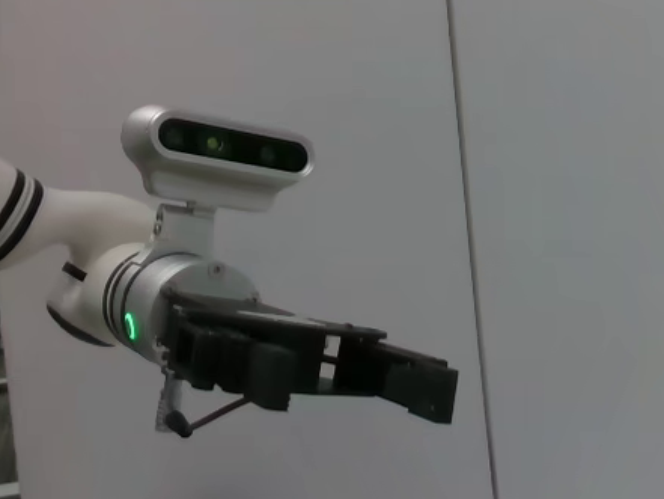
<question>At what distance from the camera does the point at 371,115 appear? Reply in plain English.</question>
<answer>The camera is 822 mm from the point at 371,115.</answer>
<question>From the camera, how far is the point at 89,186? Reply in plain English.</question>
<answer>Approximately 783 mm.</answer>
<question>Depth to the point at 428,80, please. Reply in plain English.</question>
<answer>Its depth is about 831 mm.</answer>
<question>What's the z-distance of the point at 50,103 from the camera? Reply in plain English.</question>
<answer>The depth is 774 mm.</answer>
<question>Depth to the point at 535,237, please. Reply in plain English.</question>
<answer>Roughly 867 mm from the viewpoint.</answer>
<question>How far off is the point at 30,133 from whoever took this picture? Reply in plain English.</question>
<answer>Maybe 773 mm.</answer>
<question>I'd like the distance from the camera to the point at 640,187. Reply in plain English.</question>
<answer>About 884 mm from the camera.</answer>
